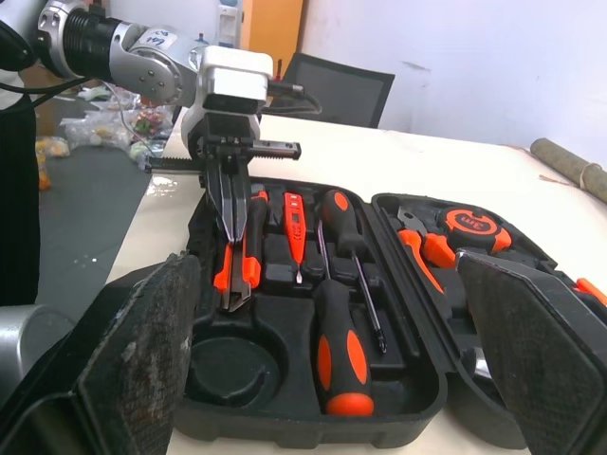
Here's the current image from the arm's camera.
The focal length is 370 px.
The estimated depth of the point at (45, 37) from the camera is thirty centimetres.
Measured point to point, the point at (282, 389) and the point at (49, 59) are thirty-three centimetres apart.
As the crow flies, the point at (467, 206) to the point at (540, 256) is nine centimetres.
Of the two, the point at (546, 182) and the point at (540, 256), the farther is the point at (546, 182).
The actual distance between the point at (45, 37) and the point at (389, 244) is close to thirty-three centimetres.
